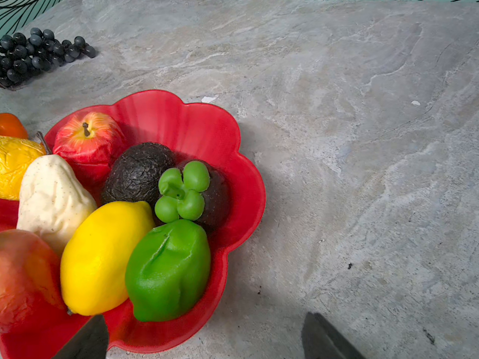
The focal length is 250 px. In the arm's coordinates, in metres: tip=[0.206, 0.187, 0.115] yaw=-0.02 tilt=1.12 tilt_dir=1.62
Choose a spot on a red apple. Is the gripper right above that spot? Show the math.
Red apple: at (91, 144)
Where the gripper would land: (223, 355)
Offset right in the image: about -0.107 m
Offset up in the image: about 0.149 m
Image right, in the arm's axes = (cos(yaw), sin(yaw)) = (cos(-0.02), sin(-0.02)) = (1.000, -0.020)
Image up, in the arm's axes = (-sin(yaw), cos(yaw)) = (0.020, 1.000)
Move = offset right * image right + offset up * image up = -0.107 * (1.000, -0.020) + 0.149 * (0.020, 1.000) = (-0.104, 0.151) m
New position = tip + move = (0.206, 0.187) + (-0.104, 0.151) = (0.102, 0.338) m
Distance to move = sqrt((-0.104)^2 + 0.151^2) = 0.183 m
Lined up (within 0.02 m)? 0.183 >= 0.02, so no
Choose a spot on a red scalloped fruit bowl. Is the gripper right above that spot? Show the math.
Red scalloped fruit bowl: at (195, 128)
Where the gripper would land: (223, 355)
Offset right in the image: about -0.016 m
Offset up in the image: about 0.188 m
Image right, in the arm's axes = (cos(yaw), sin(yaw)) = (cos(-0.02), sin(-0.02)) = (1.000, -0.020)
Image up, in the arm's axes = (-sin(yaw), cos(yaw)) = (0.020, 1.000)
Move = offset right * image right + offset up * image up = -0.016 * (1.000, -0.020) + 0.188 * (0.020, 1.000) = (-0.012, 0.188) m
New position = tip + move = (0.206, 0.187) + (-0.012, 0.188) = (0.194, 0.375) m
Distance to move = sqrt((-0.012)^2 + 0.188^2) = 0.188 m
Lined up (within 0.02 m)? 0.188 >= 0.02, so no
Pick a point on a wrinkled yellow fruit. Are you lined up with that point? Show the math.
Wrinkled yellow fruit: at (9, 155)
Where the gripper would land: (223, 355)
Offset right in the image: about -0.169 m
Offset up in the image: about 0.133 m
Image right, in the arm's axes = (cos(yaw), sin(yaw)) = (cos(-0.02), sin(-0.02)) = (1.000, -0.020)
Image up, in the arm's axes = (-sin(yaw), cos(yaw)) = (0.020, 1.000)
Move = offset right * image right + offset up * image up = -0.169 * (1.000, -0.020) + 0.133 * (0.020, 1.000) = (-0.166, 0.136) m
New position = tip + move = (0.206, 0.187) + (-0.166, 0.136) = (0.040, 0.323) m
Distance to move = sqrt((-0.166)^2 + 0.136^2) = 0.215 m
Lined up (within 0.02 m)? 0.215 >= 0.02, so no
